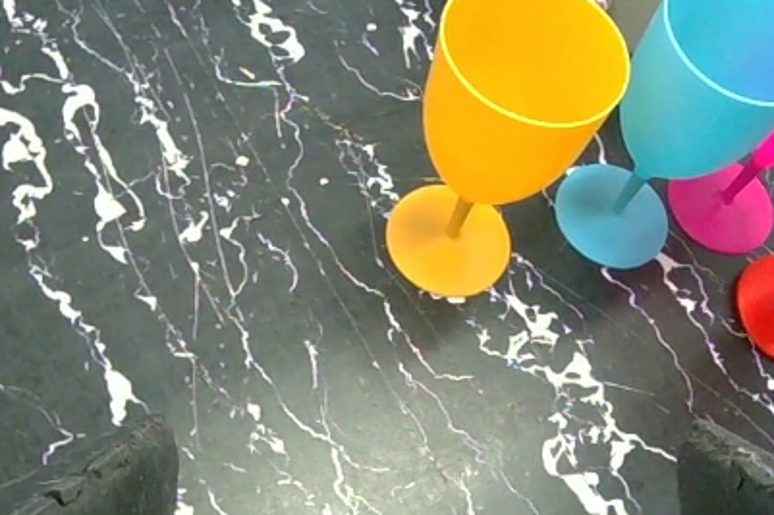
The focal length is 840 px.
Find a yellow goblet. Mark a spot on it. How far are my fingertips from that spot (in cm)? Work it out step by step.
Where the fingertips would meet: at (425, 433), depth ≈ 14.9 cm
Yellow goblet: at (529, 64), depth ≈ 40.0 cm
Ahead = object depth − fingertip depth = 40.0 − 14.9 = 25.1 cm
Right of the fingertips ≈ 4.6 cm
Down from the fingertips ≈ -14.7 cm
Distance = √(ahead² + right² + down²) = √(25.1² + 4.6² + (-14.7)²) = 29.4 cm
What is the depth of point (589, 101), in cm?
37.8
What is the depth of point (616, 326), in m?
0.50
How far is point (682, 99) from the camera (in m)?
0.38
